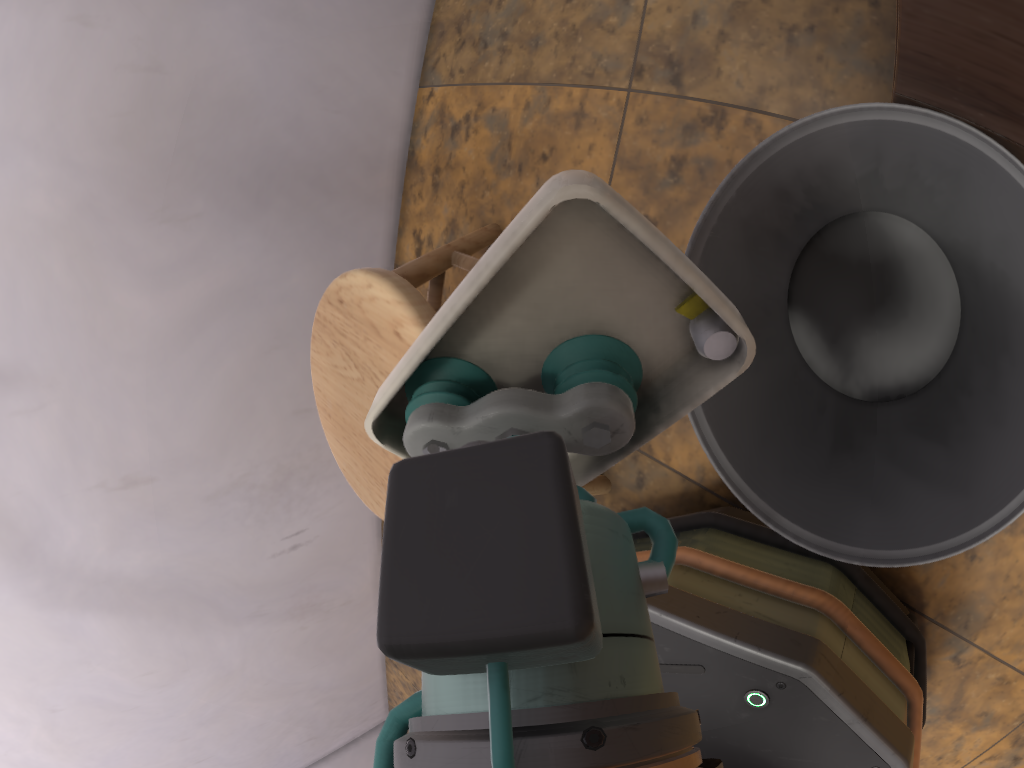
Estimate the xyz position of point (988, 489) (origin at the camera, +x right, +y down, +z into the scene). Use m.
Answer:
(0.268, 0.059, 0.158)

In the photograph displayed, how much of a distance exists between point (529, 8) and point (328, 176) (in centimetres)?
42.1

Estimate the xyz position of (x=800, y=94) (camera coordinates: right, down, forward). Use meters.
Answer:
(0.297, -0.298, 0.350)

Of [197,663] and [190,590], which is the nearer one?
[190,590]

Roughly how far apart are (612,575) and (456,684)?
1.44 inches

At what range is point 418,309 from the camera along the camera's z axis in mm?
370

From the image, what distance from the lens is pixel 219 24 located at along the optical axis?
42.6 cm

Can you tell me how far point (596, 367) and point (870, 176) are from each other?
287mm

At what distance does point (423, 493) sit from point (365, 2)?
0.840 m

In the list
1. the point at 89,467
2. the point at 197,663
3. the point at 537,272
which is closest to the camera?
the point at 537,272

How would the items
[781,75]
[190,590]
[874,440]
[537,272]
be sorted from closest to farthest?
[537,272]
[874,440]
[781,75]
[190,590]

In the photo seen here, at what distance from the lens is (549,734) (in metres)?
0.056

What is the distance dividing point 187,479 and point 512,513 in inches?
34.99

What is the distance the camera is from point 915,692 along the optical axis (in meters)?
0.232

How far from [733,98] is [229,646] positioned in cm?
147.8

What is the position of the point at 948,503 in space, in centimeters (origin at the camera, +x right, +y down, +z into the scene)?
(26.0, 7.1, 18.4)

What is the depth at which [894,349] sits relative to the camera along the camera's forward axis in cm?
35.1

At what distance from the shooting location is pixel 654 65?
1.464 feet

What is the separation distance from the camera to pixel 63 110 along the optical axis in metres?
0.323

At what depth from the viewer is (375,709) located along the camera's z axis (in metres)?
1.659

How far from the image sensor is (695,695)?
0.304 metres

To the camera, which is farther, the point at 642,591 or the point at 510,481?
the point at 642,591
